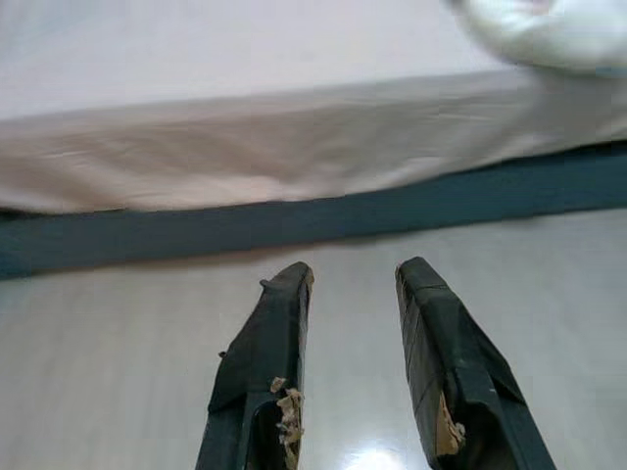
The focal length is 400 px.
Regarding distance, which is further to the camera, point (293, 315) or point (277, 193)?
point (277, 193)

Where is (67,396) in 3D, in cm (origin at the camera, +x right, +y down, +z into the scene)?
(-52.3, 35.2, 83.2)

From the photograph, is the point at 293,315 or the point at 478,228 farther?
the point at 478,228

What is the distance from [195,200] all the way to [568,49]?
28.59 inches

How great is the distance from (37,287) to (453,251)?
1.025 m

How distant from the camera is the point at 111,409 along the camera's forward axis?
801mm

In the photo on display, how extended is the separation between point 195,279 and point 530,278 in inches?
30.37

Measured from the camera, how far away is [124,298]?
933 mm

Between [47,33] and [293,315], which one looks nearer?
[293,315]

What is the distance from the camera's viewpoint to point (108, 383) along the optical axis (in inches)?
32.60

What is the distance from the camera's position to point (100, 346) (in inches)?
34.38

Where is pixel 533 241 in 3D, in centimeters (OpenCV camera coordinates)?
(52.7, 2.8, 95.0)

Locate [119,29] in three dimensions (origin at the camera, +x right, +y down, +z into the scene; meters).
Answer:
(-0.434, -0.444, 0.875)

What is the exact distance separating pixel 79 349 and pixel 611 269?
1208mm

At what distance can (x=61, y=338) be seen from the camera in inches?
35.49

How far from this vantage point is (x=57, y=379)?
85.4 cm

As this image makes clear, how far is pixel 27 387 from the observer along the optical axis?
0.853 meters

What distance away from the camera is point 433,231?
98.3 centimetres

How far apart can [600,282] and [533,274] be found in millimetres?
140

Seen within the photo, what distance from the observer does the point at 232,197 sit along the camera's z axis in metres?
0.816

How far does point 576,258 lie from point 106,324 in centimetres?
109.1
